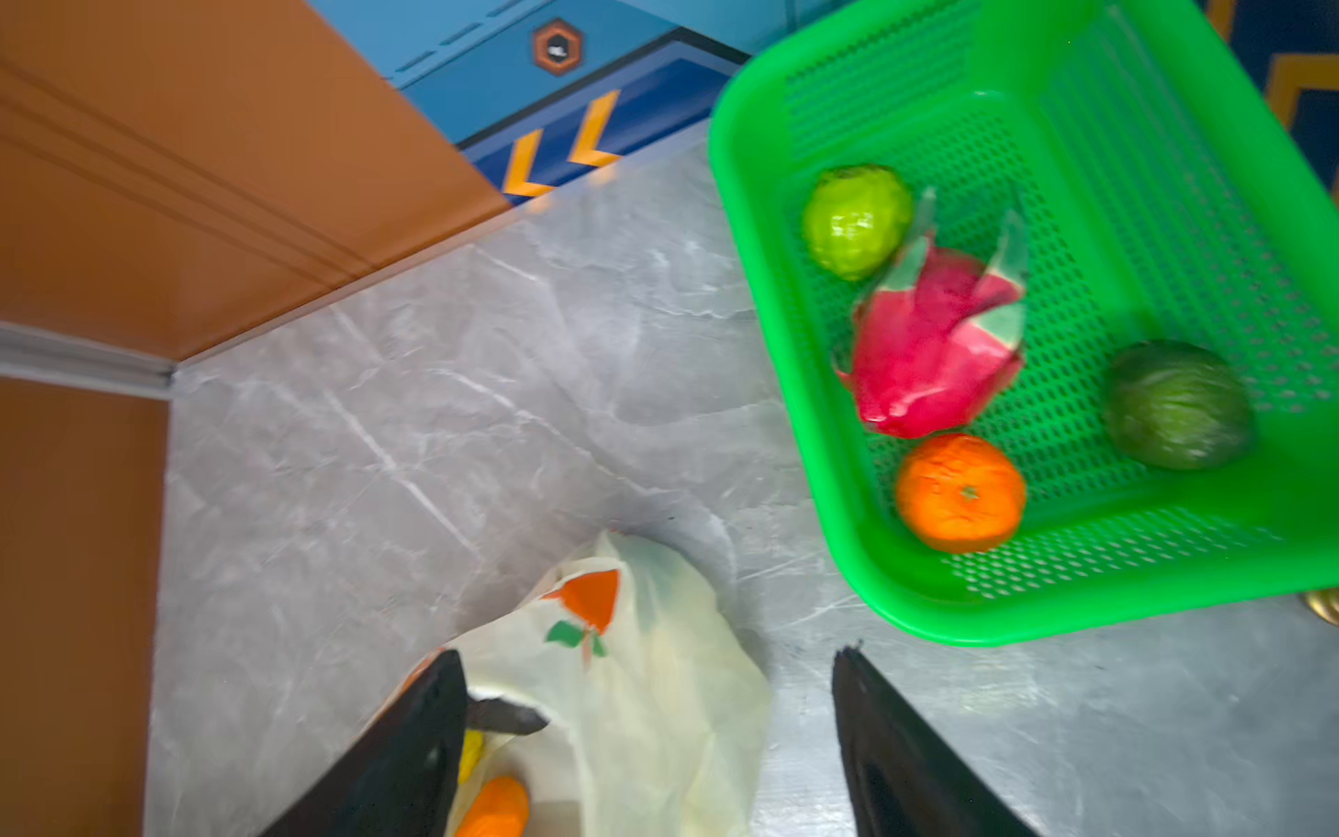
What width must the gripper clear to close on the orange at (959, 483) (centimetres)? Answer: 6.8 cm
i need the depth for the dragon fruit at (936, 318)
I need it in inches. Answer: 10.5 in
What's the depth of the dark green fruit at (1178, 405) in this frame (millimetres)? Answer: 257 mm
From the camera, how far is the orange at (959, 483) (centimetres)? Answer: 28.5 cm
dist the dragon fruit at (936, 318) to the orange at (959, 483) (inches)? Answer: 3.8 in
